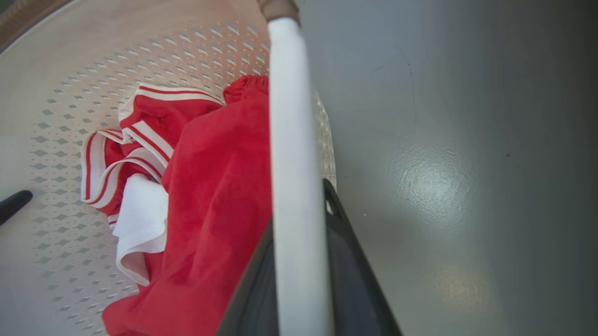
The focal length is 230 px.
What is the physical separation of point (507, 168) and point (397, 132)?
82 mm

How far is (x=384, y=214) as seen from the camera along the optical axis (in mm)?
194

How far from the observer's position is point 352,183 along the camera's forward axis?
8.01 inches

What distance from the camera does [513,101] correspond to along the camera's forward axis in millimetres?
167

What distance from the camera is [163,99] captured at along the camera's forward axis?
0.670 feet

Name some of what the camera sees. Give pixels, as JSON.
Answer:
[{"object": "handle", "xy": [289, 116]}]

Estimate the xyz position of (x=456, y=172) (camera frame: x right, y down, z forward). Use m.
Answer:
(0.123, 0.004, 0.178)

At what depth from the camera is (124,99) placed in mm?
209

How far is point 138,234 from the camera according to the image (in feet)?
0.61

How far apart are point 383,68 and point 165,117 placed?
0.20 m

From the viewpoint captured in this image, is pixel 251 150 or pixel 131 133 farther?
pixel 131 133

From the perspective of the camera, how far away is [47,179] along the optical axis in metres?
0.19

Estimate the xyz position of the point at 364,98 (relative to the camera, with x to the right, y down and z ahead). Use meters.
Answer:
(0.058, -0.062, 0.205)

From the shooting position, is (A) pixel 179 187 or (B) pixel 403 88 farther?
(B) pixel 403 88

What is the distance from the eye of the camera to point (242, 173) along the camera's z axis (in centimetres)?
13.5

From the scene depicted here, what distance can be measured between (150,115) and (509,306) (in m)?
0.33

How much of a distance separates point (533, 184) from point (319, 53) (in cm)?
20.3
